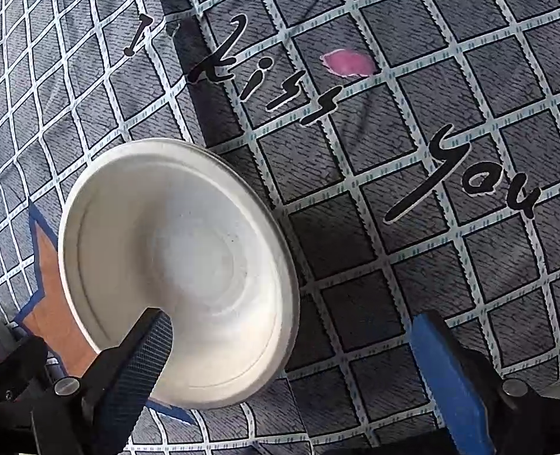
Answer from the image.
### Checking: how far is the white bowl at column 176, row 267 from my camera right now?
20.7 cm

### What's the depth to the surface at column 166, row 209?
19.8 cm

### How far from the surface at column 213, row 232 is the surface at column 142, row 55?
12.1 cm

